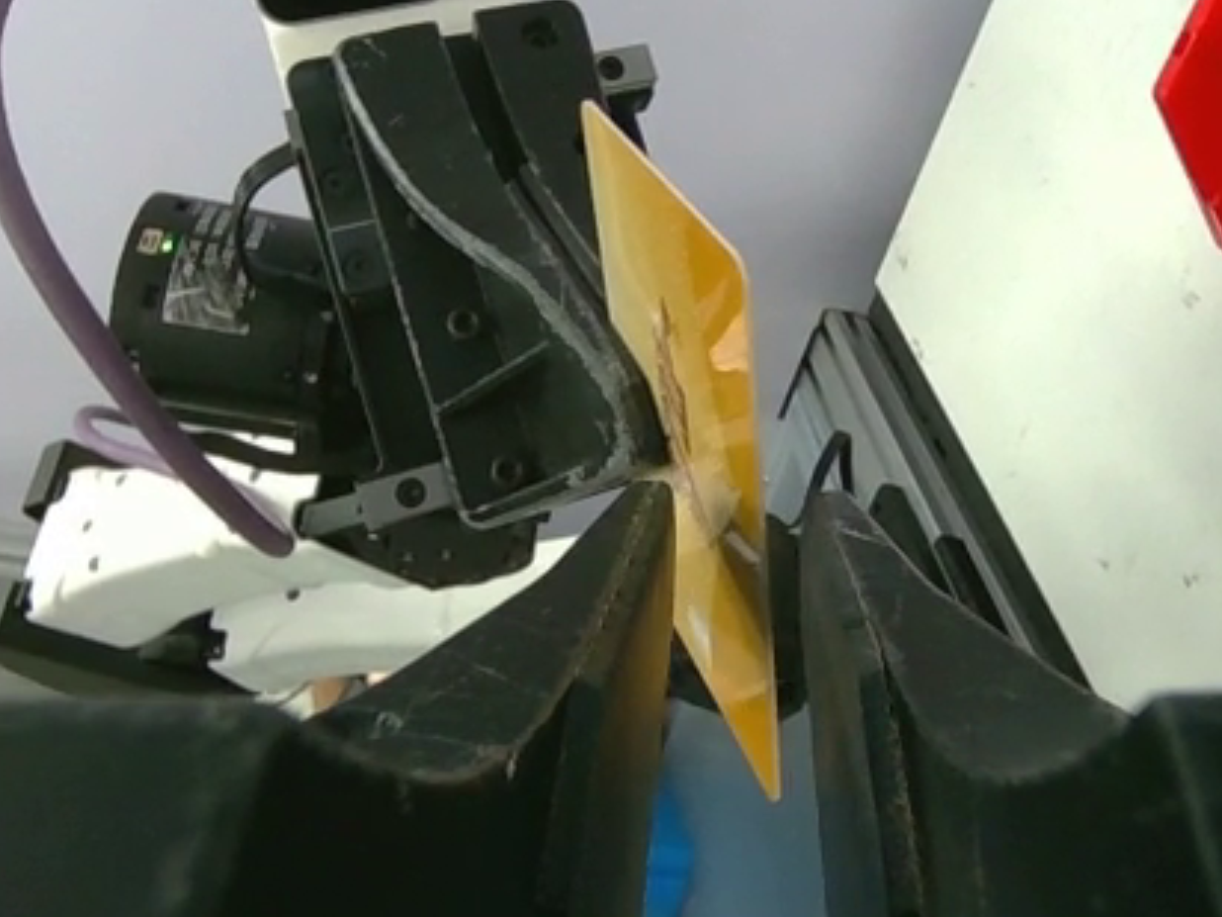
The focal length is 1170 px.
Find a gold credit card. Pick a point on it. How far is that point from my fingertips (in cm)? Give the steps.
Where the fingertips would meet: at (736, 511), depth ~ 14.9 cm
Gold credit card: at (677, 277), depth ~ 14.0 cm
Ahead = object depth - fingertip depth = 14.0 - 14.9 = -0.9 cm
Right of the fingertips ~ -0.7 cm
Down from the fingertips ~ -2.9 cm
Distance = sqrt(ahead**2 + right**2 + down**2) = sqrt((-0.9)**2 + (-0.7)**2 + (-2.9)**2) = 3.1 cm
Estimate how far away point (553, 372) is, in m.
0.19
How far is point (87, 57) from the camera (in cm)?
63.1
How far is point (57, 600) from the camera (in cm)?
44.5
